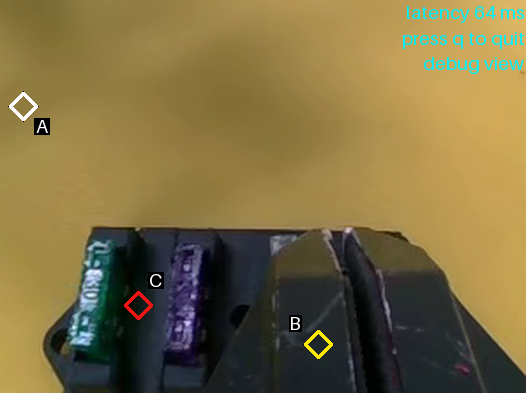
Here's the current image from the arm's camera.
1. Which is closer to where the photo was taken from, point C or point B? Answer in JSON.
{"estimate": "point B"}
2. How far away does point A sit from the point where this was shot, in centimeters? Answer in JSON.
{"estimate_cm": 17.4}
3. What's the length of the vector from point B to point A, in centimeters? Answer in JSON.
{"estimate_cm": 13.0}
